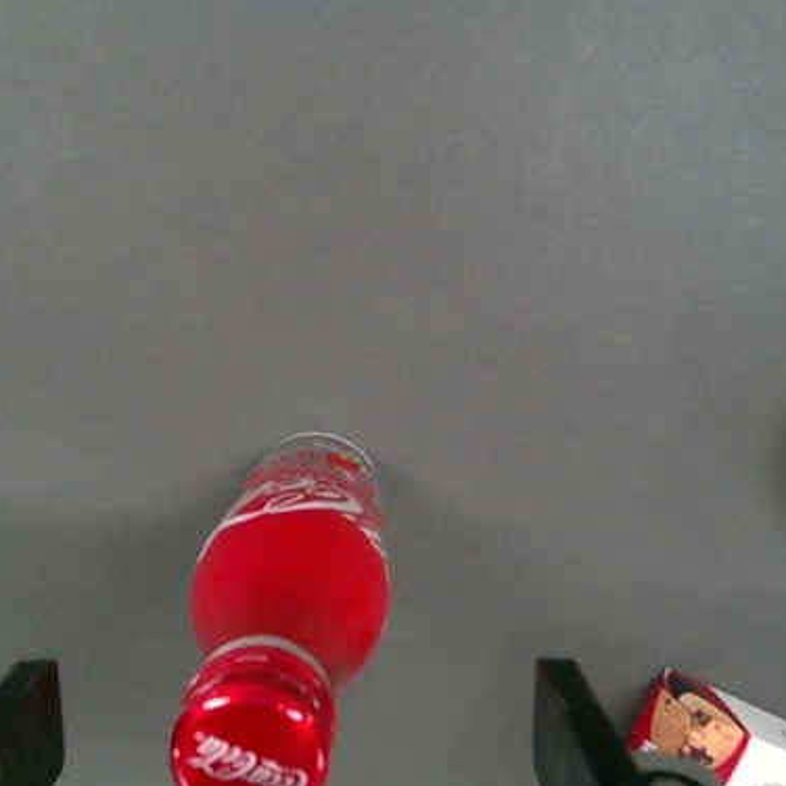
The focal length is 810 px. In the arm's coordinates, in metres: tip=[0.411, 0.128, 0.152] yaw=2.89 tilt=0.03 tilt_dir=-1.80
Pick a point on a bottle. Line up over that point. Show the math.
Bottle: pixel (291, 586)
Where the gripper would land: (289, 674)
Gap right in the image ≈ -0.001 m
Gap up in the image ≈ 0.008 m
Image right, in the arm's axes = (cos(yaw), sin(yaw)) = (cos(2.89), sin(2.89)) = (-0.969, 0.249)
Image up, in the arm's axes = (-sin(yaw), cos(yaw)) = (-0.249, -0.969)
Move = gap right × image right + gap up × image up = -0.001 × (-0.969, 0.249) + 0.008 × (-0.249, -0.969) = (-0.001, -0.008) m
Target = tip + move = (0.411, 0.128) + (-0.001, -0.008) = (0.410, 0.120) m
Distance to move = √((-0.001)² + (-0.008)²) = 0.008 m
Lined up already (within 0.02 m)? 0.008 < 0.02, so yes
